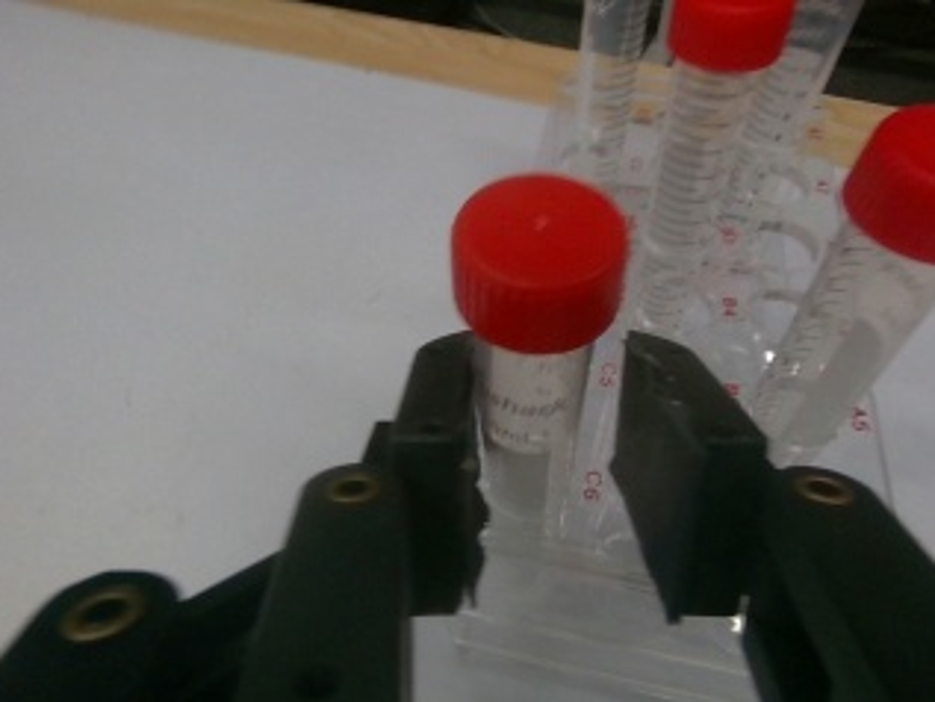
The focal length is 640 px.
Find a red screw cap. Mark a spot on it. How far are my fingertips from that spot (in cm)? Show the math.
Where the fingertips would meet: pixel (536, 390), depth ~ 11.2 cm
Red screw cap: pixel (727, 33), depth ~ 11.0 cm
Forward = object depth - fingertip depth = 11.0 - 11.2 = -0.2 cm
Right of the fingertips ~ 3.3 cm
Down from the fingertips ~ -6.2 cm
Distance = sqrt(forward**2 + right**2 + down**2) = sqrt((-0.2)**2 + 3.3**2 + (-6.2)**2) = 7.0 cm
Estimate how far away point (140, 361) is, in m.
0.226
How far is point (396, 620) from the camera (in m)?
0.053
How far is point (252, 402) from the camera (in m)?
0.213
